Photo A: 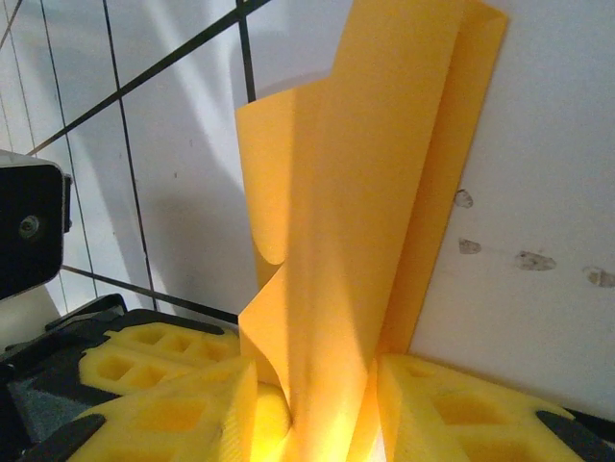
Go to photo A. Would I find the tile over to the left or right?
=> left
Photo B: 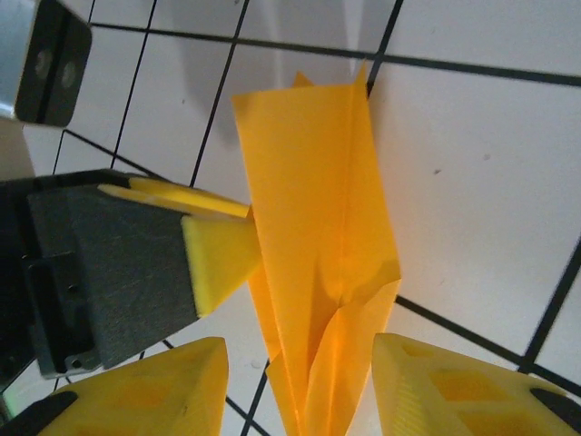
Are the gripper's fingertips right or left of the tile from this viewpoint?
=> left
